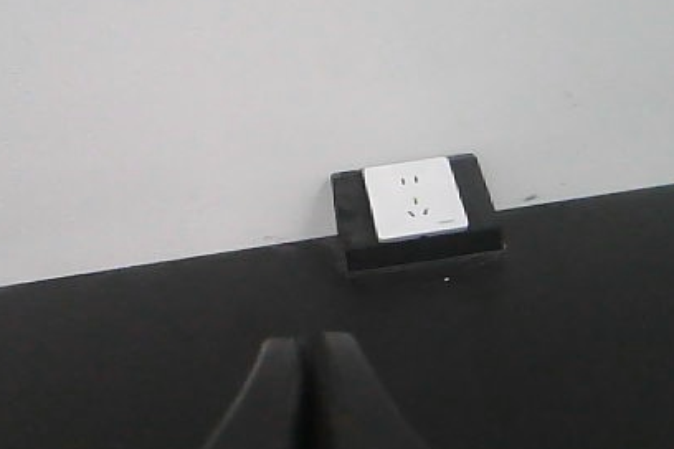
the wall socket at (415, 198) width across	8.4 centimeters
